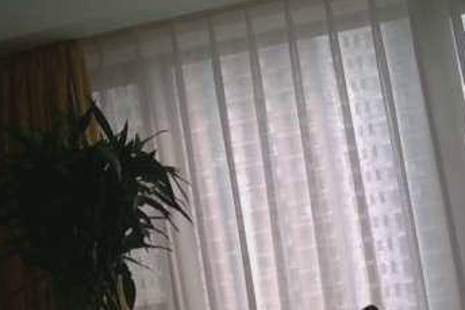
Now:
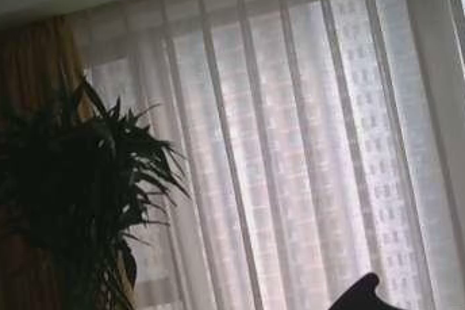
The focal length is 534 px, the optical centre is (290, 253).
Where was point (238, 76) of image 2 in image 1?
[244, 103]
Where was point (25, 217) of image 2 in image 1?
[26, 237]
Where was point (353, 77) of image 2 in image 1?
[357, 109]
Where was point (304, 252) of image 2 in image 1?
[303, 279]
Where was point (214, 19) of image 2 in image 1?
[223, 48]
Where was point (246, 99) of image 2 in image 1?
[251, 126]
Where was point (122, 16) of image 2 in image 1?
[132, 42]
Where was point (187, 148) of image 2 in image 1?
[191, 172]
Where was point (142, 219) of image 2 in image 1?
[144, 243]
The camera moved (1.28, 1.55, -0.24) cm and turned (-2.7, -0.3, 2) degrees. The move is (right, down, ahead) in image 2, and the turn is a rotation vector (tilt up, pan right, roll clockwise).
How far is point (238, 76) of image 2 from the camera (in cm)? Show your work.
In image 1: (244, 103)
Lens distortion: small
Without the rotation = (244, 103) rotated by (2.7, 0.3, -2) degrees = (240, 77)
Parallax in x = 240 - 238 = 2 px, too small to triangulate
Estimated depth ~ 244.6 cm
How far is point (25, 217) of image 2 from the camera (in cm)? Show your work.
In image 1: (26, 237)
Lens distortion: small
Without the rotation = (26, 237) rotated by (2.7, 0.3, -2) degrees = (28, 221)
Parallax in y = 221 - 217 = 4 px, too small to triangulate
Estimated depth ~ 169.8 cm
